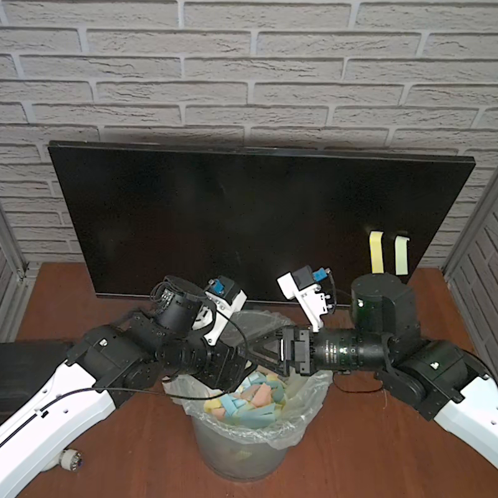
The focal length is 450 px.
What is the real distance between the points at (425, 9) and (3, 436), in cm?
93.6
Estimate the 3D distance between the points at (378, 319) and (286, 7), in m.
0.60
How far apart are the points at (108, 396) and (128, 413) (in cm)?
51.2
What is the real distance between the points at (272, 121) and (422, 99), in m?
0.30
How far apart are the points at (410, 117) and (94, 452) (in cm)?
94.4
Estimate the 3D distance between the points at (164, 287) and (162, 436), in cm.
49.0
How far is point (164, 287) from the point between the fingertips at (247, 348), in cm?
18.4
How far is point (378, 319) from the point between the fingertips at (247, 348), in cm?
19.6
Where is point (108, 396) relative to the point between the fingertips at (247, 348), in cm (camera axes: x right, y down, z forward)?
-15.9, 3.5, -18.4
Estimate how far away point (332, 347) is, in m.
0.58
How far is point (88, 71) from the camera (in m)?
0.87
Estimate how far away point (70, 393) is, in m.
0.46
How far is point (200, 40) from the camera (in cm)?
82.5
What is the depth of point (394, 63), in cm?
85.9
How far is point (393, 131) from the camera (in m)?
0.97
